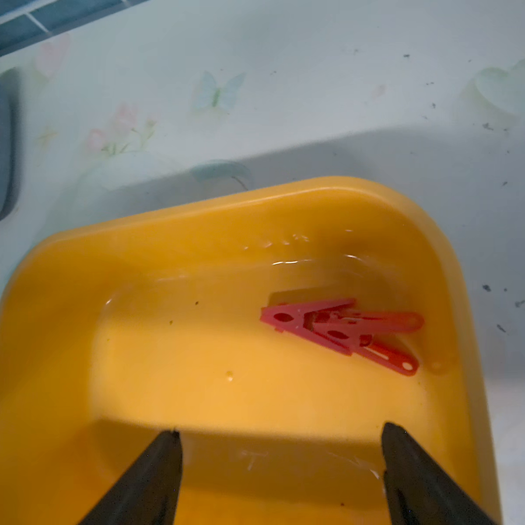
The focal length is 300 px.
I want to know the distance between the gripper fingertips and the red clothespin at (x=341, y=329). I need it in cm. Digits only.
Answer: 7.8
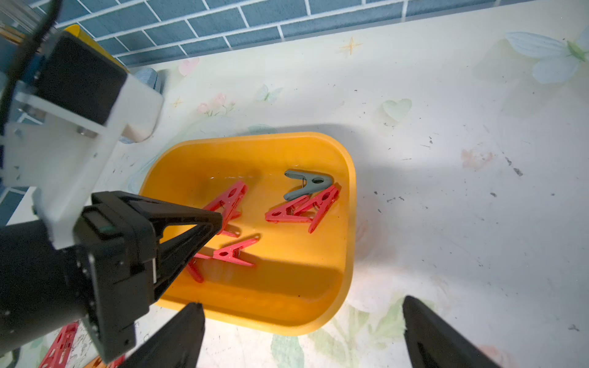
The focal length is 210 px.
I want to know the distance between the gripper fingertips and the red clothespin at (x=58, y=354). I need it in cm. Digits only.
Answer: 38.5
